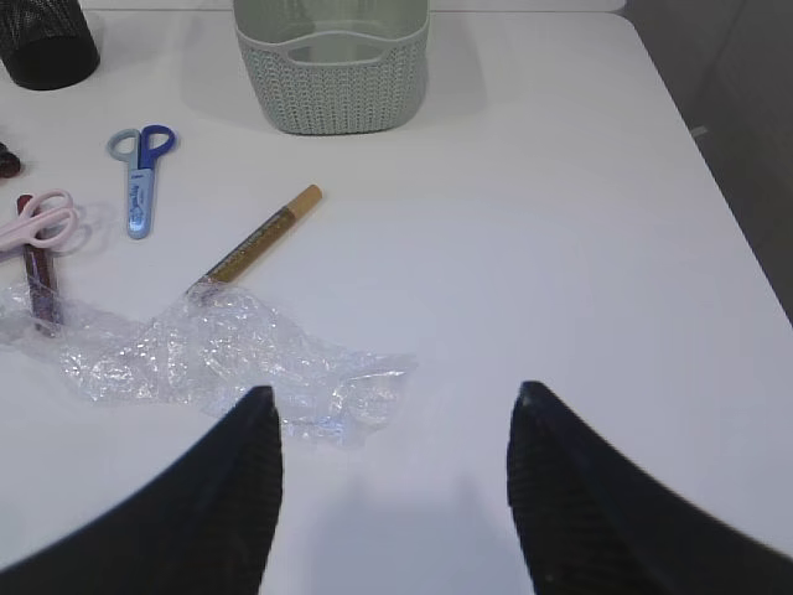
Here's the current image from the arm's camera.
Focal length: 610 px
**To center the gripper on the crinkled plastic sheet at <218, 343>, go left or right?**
left

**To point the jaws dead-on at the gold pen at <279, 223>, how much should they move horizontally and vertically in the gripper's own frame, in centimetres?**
7.8 cm left, then 7.7 cm down

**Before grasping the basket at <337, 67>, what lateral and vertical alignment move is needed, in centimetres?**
3.5 cm left, then 2.5 cm up

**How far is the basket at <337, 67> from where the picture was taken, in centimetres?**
45.9 cm

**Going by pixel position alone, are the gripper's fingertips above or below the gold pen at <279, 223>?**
below

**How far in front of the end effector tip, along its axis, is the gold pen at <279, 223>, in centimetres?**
32.3 cm

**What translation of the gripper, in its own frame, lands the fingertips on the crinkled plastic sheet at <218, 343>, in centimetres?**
10.8 cm left, then 13.0 cm down, then 24.2 cm forward

